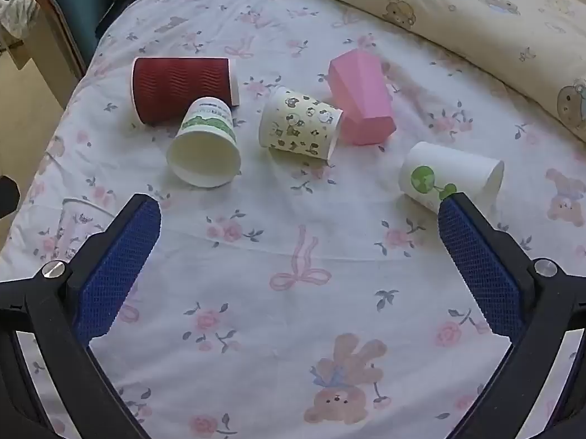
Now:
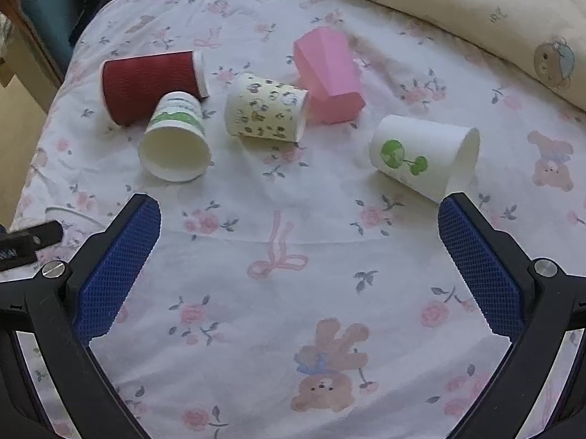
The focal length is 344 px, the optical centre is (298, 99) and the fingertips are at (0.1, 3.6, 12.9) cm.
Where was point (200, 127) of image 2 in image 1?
[233, 135]
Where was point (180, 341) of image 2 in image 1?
[193, 347]
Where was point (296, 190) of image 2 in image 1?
[321, 206]
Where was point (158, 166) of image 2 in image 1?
[185, 170]
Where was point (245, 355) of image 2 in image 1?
[260, 365]
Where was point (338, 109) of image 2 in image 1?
[370, 131]
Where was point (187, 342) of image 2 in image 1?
[200, 348]
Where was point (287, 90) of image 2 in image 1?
[323, 108]
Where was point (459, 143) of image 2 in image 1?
[488, 174]
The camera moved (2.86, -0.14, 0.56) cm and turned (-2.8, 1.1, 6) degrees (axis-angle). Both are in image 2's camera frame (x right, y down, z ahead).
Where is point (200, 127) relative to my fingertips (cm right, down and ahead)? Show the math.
Same point in image 1: (233, 135)
Lens distortion: small
With the camera's turn undone = (233, 135) rotated by (2.8, -1.1, -6) degrees = (230, 125)
Disparity in x = 230 - 200 = 30 px
Pixels from centre = 230 - 298 = -68 px
Depth = (focal length · move right - pixels from centre · move ahead) / disparity = (344 · 2.86 - (-68) · 0.56) / 30 = (983.84 - (-38.08)) / 30 = 1021.92 / 30 = 34.1 cm
Right of the camera ≈ -10.0 cm
Down from the camera ≈ 2.8 cm
Offset = (right, down, depth) - fingertips = (-10.0, 2.8, 34.1) - (0.1, 3.6, 12.9) = (-10.1, -0.8, 21.2) cm
Between the fingers? no
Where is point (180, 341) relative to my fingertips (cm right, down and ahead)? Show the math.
Same point in image 1: (193, 347)
Lens distortion: too large to triangulate
Depth ≈ 21.7 cm
Right of the camera ≈ -9.7 cm
Down from the camera ≈ 19.8 cm
Offset = (right, down, depth) - fingertips = (-9.7, 19.8, 21.7) - (0.1, 3.6, 12.9) = (-9.8, 16.2, 8.8) cm
Between the fingers? no
